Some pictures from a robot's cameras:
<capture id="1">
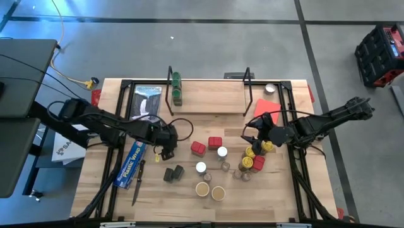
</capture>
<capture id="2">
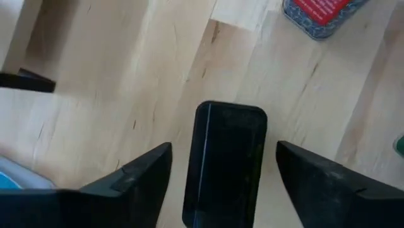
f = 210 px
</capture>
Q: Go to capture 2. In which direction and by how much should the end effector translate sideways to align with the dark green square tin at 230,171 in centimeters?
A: Right: 0.1 cm
